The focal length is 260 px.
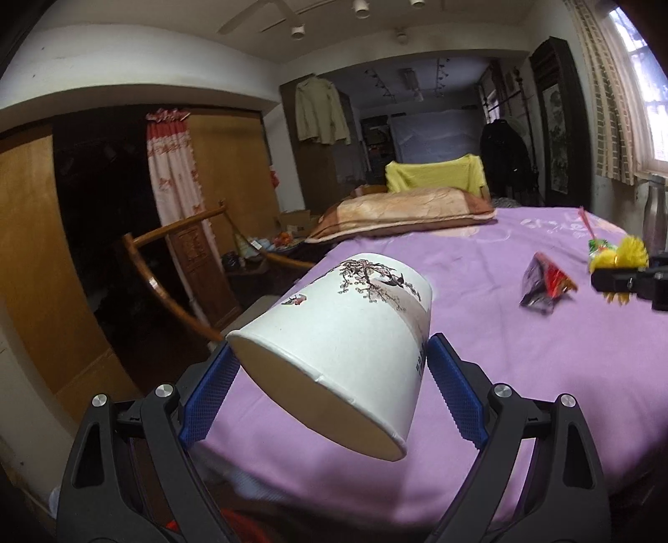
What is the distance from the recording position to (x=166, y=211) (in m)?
1.43

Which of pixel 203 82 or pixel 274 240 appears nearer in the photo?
pixel 203 82

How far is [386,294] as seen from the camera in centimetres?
10.7

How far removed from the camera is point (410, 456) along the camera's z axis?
0.16 metres

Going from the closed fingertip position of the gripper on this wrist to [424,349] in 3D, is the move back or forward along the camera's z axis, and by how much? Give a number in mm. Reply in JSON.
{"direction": "back", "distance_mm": 26}

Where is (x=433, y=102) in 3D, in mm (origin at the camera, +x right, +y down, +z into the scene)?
(1965, -3290, 4049)

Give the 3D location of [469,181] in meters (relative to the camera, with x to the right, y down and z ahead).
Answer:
(0.767, -0.501, 1.268)

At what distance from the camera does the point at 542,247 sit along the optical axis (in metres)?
0.45

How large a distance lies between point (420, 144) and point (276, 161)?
337.4 centimetres

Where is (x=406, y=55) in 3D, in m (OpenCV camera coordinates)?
(0.699, -2.080, 1.794)

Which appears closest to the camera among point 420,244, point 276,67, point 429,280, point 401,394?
point 401,394

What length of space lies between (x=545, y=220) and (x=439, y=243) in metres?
0.41

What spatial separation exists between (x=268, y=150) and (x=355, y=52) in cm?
141.8

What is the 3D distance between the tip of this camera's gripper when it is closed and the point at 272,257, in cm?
102.0

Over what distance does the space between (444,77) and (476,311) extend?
4.49 meters

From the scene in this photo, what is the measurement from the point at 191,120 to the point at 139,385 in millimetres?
2132

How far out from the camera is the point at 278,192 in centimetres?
269.1

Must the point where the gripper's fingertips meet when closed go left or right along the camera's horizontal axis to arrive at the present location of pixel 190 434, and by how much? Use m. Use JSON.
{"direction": "left", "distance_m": 0.044}

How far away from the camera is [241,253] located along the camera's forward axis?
2.06 metres

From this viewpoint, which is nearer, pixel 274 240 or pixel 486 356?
pixel 486 356

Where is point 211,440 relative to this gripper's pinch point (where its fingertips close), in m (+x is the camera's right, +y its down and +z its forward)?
(-0.125, 0.138, 0.065)

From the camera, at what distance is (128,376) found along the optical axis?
3.537ft

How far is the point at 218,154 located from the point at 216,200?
41.7cm

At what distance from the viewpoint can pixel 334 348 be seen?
0.08 metres

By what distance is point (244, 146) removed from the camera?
7.083 ft

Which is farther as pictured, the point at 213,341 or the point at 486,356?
the point at 213,341

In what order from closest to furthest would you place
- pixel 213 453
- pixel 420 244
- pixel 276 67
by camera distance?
pixel 213 453
pixel 420 244
pixel 276 67
